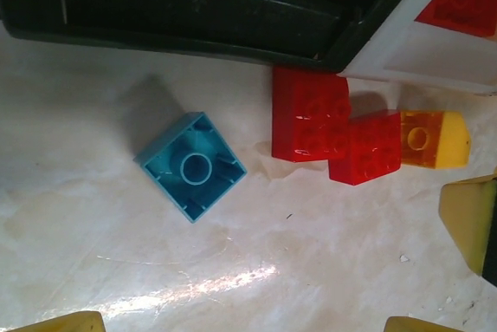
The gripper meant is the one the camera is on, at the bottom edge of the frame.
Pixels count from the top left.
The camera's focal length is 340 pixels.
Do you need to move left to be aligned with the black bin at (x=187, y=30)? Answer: yes
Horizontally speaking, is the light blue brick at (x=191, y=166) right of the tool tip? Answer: no
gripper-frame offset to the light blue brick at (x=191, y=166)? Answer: 2.2 cm to the left, 2.5 cm up and 6.3 cm forward
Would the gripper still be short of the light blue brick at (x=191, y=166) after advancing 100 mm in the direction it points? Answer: no
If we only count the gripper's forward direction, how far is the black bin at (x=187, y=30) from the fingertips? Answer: 5.4 cm
